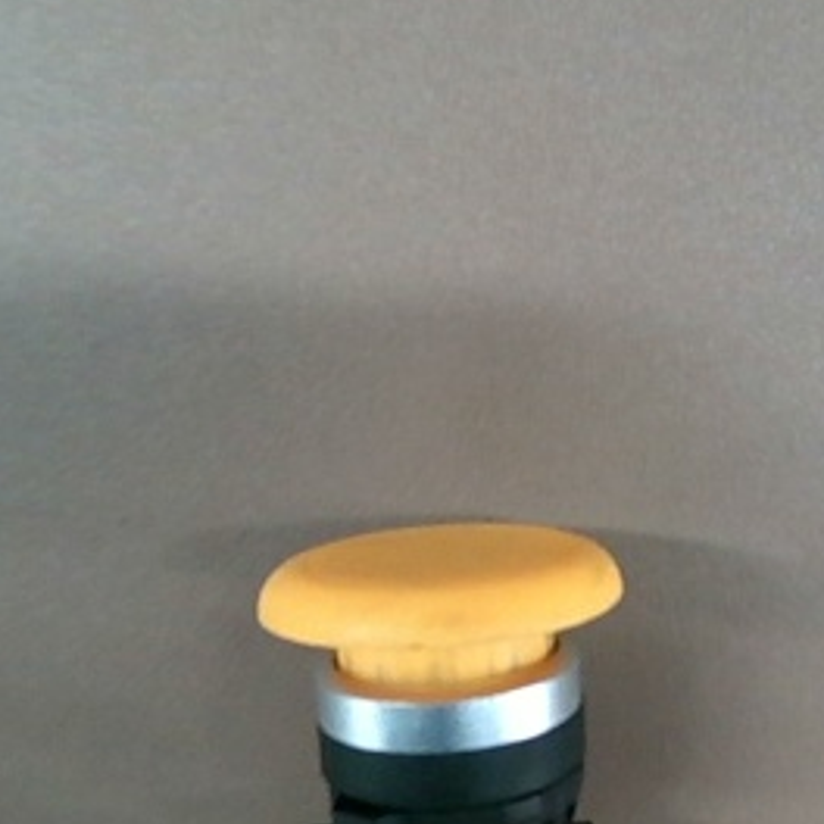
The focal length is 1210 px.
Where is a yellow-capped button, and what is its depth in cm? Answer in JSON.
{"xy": [438, 610], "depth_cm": 12.1}
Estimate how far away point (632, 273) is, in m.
0.147
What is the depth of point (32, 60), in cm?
14.6
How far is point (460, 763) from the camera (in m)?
0.122
